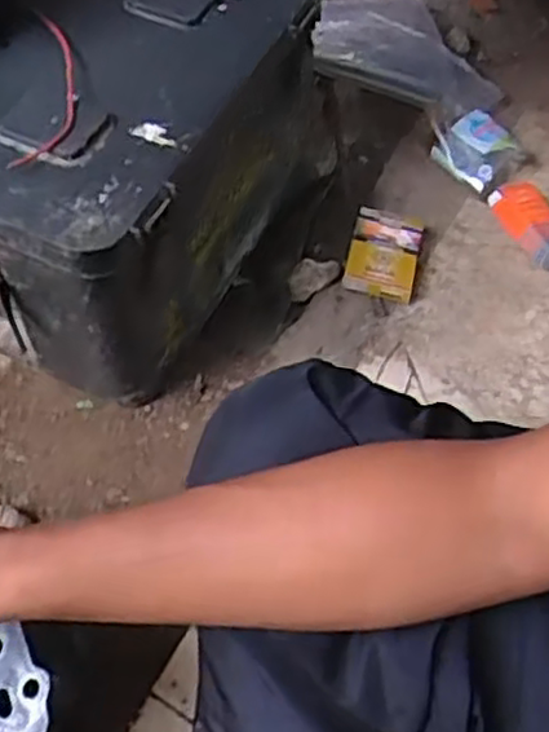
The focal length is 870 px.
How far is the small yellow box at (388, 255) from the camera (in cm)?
88.9
